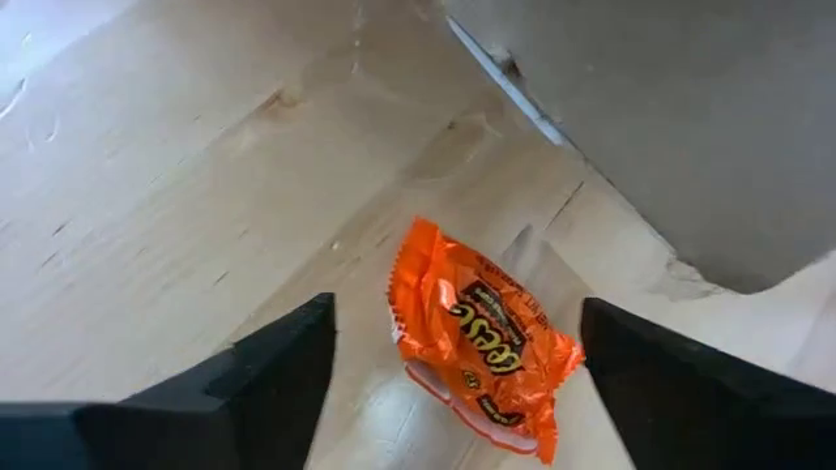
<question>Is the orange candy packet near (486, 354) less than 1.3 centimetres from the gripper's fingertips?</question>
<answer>no</answer>
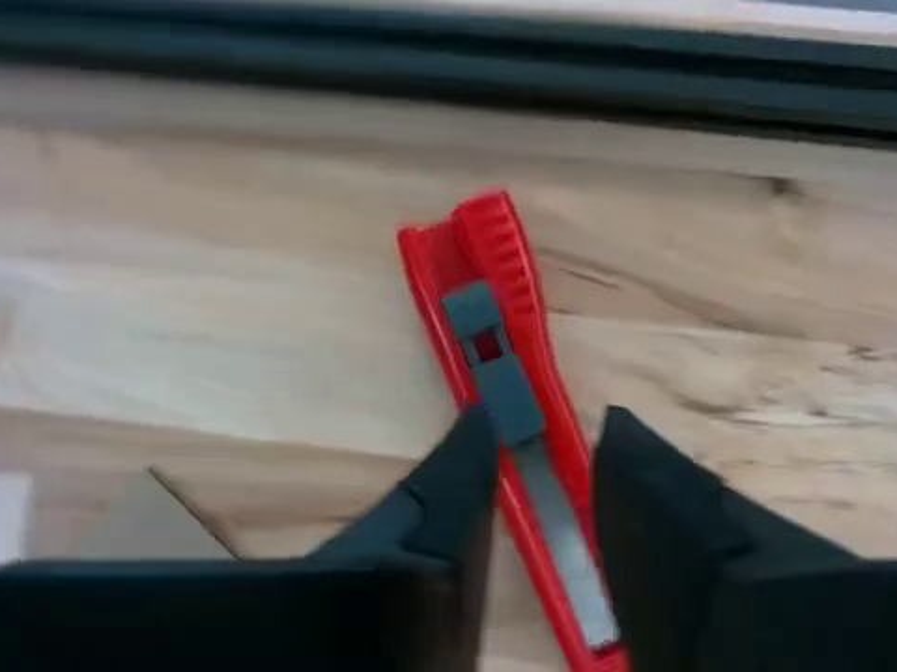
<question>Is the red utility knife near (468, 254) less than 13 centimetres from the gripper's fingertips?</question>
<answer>yes</answer>
